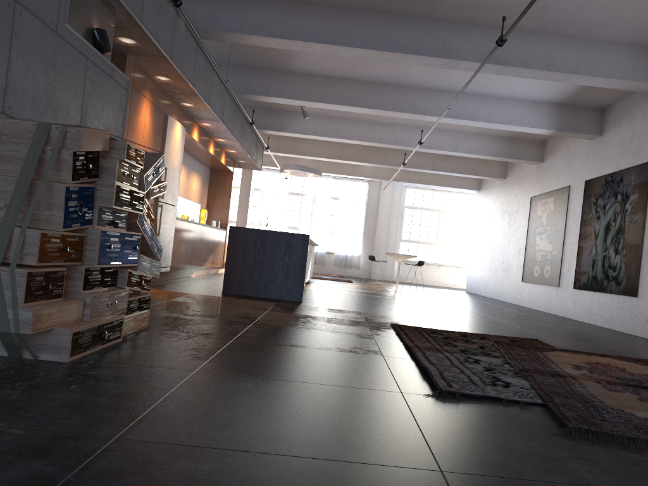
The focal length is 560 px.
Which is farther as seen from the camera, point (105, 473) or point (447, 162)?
point (447, 162)

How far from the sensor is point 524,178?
1458 cm

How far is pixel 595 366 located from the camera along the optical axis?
181 inches

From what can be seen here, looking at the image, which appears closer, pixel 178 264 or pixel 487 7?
pixel 487 7

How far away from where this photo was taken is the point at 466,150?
1329 centimetres

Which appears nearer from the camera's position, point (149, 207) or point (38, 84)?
point (38, 84)

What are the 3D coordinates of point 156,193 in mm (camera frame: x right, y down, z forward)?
(-1380, -442, 4041)

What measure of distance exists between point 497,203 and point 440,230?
5.37 meters

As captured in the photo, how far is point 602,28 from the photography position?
7.16 metres

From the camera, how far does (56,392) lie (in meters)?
2.32

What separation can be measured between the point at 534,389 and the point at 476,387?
39cm

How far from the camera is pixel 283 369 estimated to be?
10.7ft

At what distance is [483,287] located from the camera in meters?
17.3

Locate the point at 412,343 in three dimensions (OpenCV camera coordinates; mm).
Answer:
(559, 763, 4858)

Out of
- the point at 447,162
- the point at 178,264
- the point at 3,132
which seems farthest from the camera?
the point at 447,162

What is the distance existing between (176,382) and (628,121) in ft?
30.4

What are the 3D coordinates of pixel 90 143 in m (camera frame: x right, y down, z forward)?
(-1.40, -0.61, 3.06)

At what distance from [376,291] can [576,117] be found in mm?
5571

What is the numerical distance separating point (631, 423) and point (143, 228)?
10.7 ft

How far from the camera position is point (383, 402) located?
2743 millimetres

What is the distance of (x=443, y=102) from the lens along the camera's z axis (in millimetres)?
10351

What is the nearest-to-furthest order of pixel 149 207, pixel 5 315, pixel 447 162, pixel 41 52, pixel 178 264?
pixel 5 315 → pixel 41 52 → pixel 149 207 → pixel 178 264 → pixel 447 162

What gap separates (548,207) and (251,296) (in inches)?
304
